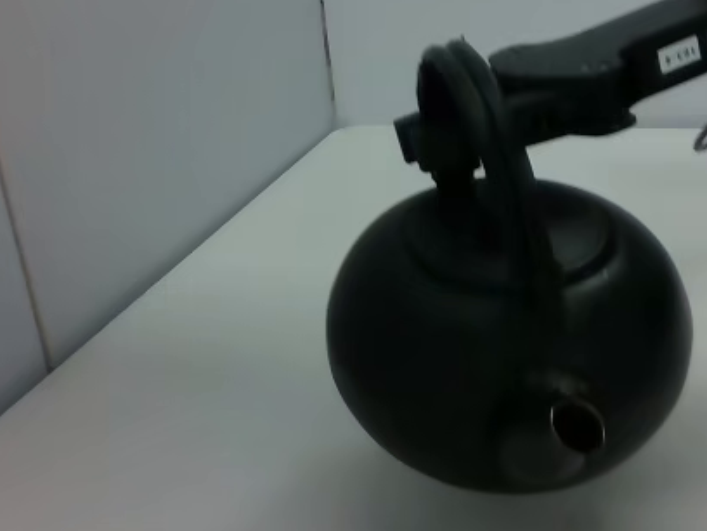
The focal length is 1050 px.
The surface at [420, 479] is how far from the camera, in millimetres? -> 450 millimetres
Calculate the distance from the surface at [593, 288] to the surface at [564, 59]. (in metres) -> 0.085 metres
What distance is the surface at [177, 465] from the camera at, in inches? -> 18.8 inches
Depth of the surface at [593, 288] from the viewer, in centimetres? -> 33.6 centimetres
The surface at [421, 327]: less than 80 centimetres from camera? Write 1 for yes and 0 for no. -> 1
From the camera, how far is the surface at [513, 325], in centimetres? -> 33.2 centimetres
